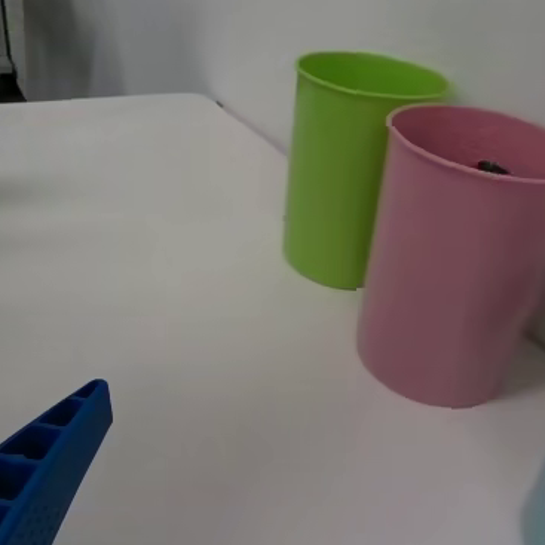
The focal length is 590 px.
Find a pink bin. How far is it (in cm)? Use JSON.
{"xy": [452, 272], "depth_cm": 44.1}
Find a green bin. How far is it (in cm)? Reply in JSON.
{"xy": [339, 143], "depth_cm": 56.1}
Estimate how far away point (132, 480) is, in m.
0.40
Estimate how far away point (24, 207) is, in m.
0.70
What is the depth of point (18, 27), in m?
2.88
